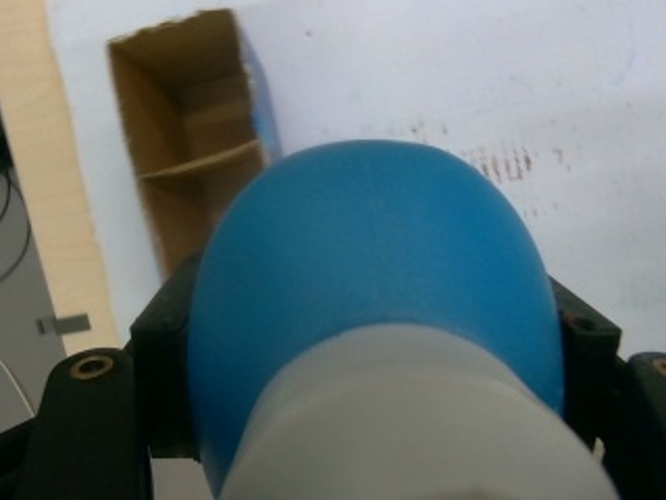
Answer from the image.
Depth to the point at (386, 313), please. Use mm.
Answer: roughly 67 mm
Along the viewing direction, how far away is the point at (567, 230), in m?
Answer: roughly 0.505 m
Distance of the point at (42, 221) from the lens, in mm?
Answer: roughly 537 mm
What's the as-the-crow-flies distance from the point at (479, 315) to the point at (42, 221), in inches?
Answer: roughly 23.8 in
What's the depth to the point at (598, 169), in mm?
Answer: roughly 497 mm
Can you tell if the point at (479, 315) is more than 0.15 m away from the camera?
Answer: nope
